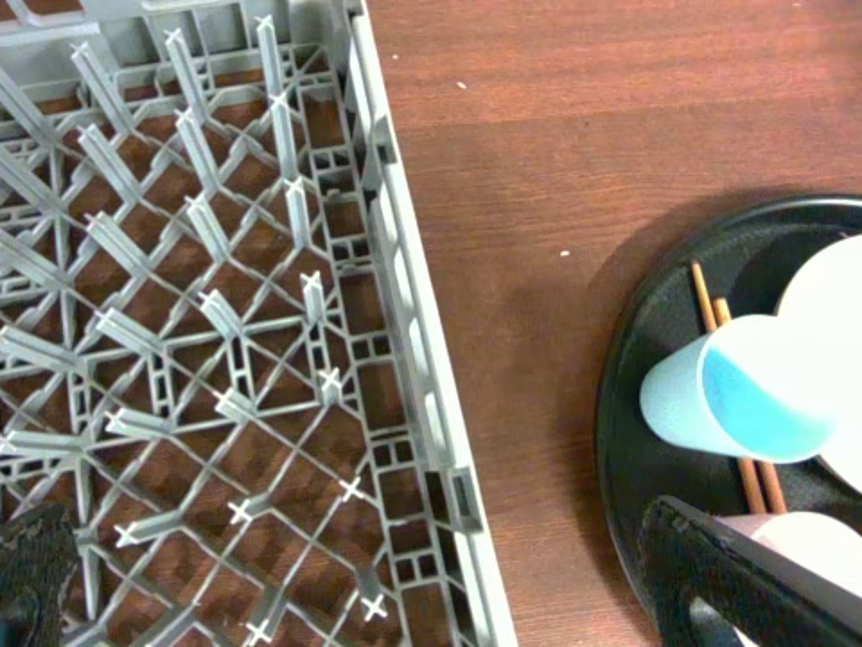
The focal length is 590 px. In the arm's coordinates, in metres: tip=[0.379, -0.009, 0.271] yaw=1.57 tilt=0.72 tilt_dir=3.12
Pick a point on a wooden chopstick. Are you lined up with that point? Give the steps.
Wooden chopstick: pixel (778, 493)
Spot straight below the gripper: (349, 498)
Error right in the picture ≈ 0.273 m
Error up in the picture ≈ 0.003 m
Picture right, in the arm's axes = (cos(yaw), sin(yaw)) = (cos(1.57), sin(1.57)) = (0.001, 1.000)
Picture up, in the arm's axes = (-sin(yaw), cos(yaw)) = (-1.000, 0.001)
Move = error right × picture right + error up × picture up = 0.273 × (0.001, 1.000) + 0.003 × (-1.000, 0.001) = (-0.003, 0.273) m
Target = tip + move = (0.379, -0.009) + (-0.003, 0.273) = (0.376, 0.264) m
Distance to move = √((-0.003)² + 0.273²) = 0.273 m
Lined up (within 0.02 m)? 0.273 ≥ 0.02, so no
